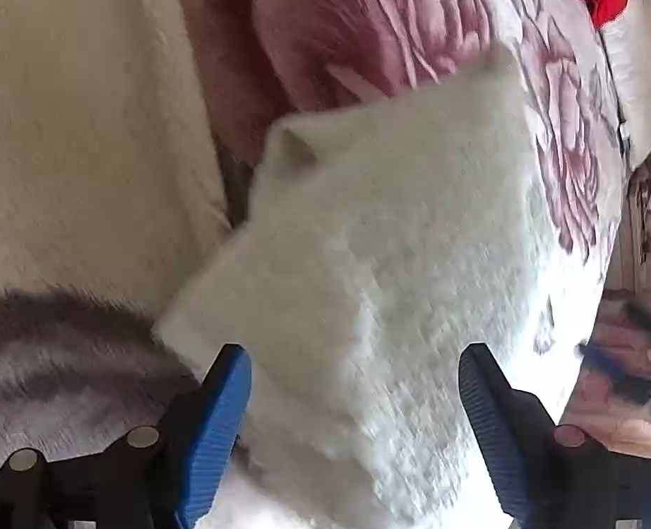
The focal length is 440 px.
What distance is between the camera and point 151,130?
0.571 feet

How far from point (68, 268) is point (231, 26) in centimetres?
15.1

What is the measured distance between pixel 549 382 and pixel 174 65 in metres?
0.65

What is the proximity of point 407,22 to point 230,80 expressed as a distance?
0.625ft

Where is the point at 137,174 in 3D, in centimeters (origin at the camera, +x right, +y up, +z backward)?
(-8.1, 3.7, -17.1)

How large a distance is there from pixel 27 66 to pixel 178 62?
0.07 m

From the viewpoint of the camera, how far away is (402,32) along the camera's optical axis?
310 mm

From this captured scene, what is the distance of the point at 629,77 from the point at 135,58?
1.35 m

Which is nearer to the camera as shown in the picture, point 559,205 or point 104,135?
point 104,135

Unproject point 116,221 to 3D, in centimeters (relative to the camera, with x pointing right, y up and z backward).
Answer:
(-8.7, 1.7, -16.6)

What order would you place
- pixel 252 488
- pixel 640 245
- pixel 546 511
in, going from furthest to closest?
1. pixel 640 245
2. pixel 252 488
3. pixel 546 511

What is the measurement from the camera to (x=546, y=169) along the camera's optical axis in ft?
1.84

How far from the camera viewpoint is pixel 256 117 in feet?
0.73

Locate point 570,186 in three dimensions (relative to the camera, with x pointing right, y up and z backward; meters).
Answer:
(0.419, 0.130, -0.647)

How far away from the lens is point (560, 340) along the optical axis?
0.61 m

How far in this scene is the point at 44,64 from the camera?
13.7 cm

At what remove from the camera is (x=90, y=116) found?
154 mm

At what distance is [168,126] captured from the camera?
180 mm

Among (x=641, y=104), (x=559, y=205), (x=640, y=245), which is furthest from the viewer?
(x=640, y=245)

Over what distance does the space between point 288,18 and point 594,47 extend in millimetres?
1009

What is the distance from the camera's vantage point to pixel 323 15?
25.2cm

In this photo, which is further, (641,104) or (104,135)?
(641,104)

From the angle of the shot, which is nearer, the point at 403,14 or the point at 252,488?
the point at 252,488
